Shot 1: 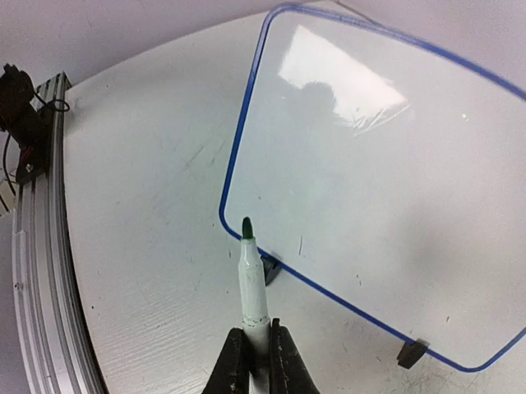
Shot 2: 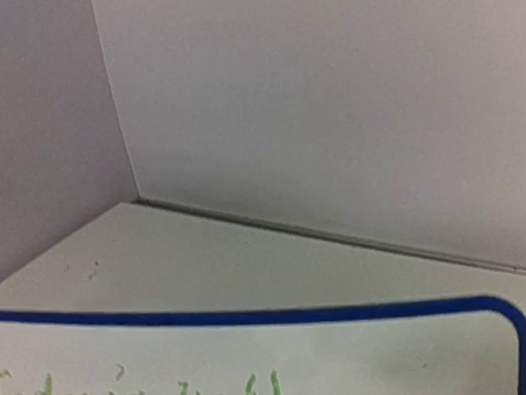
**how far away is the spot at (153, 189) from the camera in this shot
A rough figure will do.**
Its depth is about 89 centimeters.

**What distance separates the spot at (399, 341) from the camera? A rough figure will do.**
Roughly 18 centimeters.

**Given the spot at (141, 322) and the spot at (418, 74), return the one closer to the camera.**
The spot at (141, 322).

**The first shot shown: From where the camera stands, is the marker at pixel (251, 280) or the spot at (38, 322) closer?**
The marker at pixel (251, 280) sits closer.

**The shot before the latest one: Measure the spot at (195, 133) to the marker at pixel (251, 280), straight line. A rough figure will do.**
approx 33 centimeters

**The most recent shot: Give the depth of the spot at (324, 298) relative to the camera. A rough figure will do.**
52 centimeters or so.

